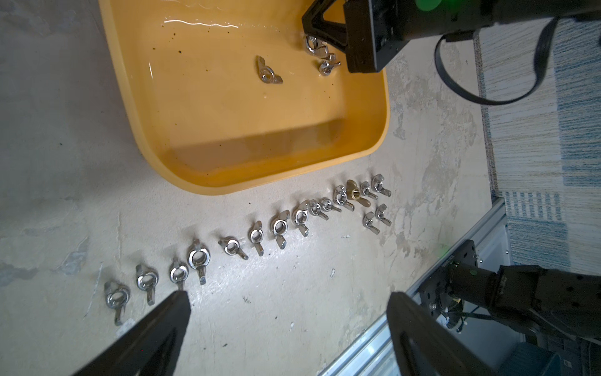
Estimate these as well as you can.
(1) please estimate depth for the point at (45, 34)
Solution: 15.5 cm
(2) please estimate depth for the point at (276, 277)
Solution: 24.5 cm
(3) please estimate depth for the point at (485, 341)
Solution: 48.6 cm
